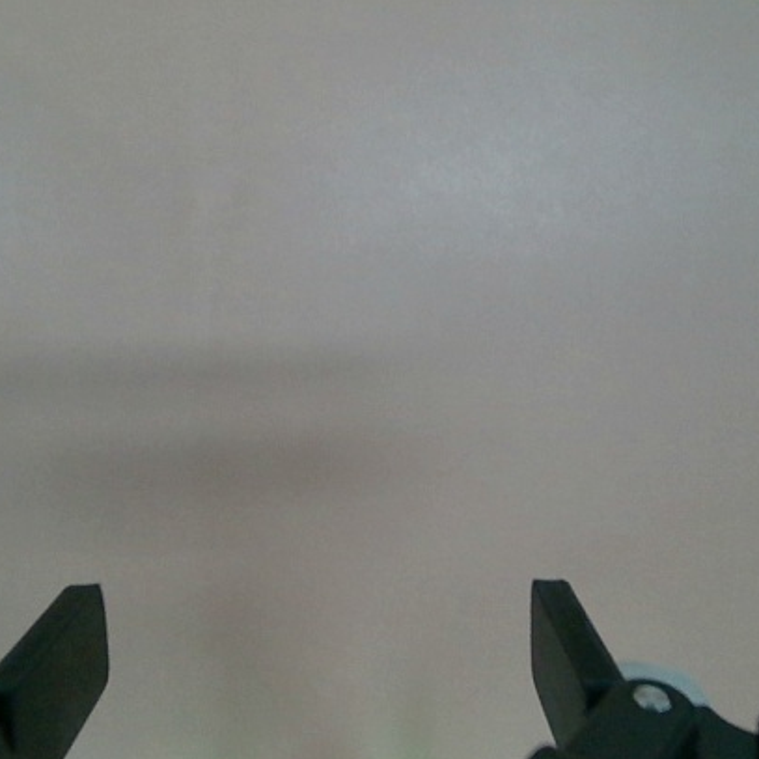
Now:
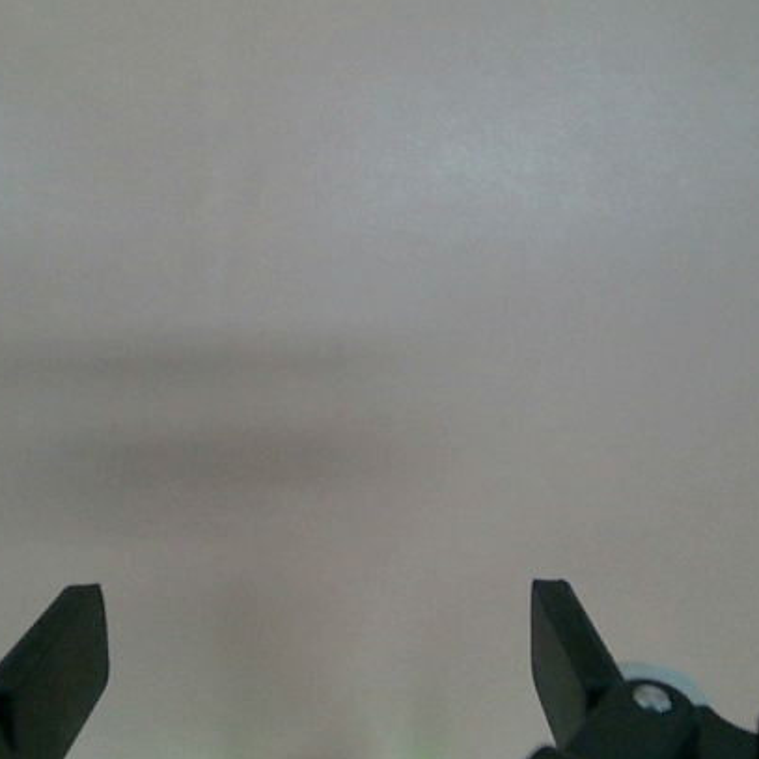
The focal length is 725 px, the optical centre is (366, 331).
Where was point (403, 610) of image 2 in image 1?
[389, 620]
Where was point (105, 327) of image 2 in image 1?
[95, 345]
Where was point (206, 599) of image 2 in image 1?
[196, 611]
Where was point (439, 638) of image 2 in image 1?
[424, 647]
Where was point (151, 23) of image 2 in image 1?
[139, 51]
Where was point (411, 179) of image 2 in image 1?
[391, 200]
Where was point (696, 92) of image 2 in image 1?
[666, 113]
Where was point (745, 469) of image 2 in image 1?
[720, 477]
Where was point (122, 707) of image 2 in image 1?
[114, 719]
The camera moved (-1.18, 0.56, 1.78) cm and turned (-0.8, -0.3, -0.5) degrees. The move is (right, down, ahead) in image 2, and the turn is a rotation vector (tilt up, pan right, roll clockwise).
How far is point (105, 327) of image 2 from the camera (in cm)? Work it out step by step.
In image 1: (95, 345)
Lens distortion: small
Corrected for the turn = (95, 345) rotated by (0.8, 0.3, 0.5) degrees = (99, 333)
Disparity in x = 99 - 105 = -6 px, too small to triangulate
Depth by eye ≈ 64.9 cm
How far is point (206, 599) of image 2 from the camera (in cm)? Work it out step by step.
In image 1: (196, 611)
Lens distortion: small
Corrected for the turn = (196, 611) rotated by (0.8, 0.3, 0.5) degrees = (199, 598)
Disparity in x = 199 - 206 = -7 px, too small to triangulate
Depth by eye ≈ 68.2 cm
